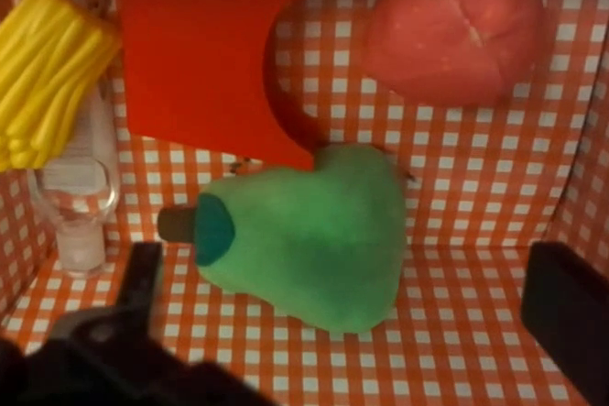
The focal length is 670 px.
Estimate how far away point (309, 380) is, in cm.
24.7
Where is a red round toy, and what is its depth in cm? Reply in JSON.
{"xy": [458, 24], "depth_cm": 18.7}
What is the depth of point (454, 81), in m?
0.20
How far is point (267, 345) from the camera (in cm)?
25.9
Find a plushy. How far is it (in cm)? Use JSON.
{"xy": [302, 236], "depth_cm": 22.7}
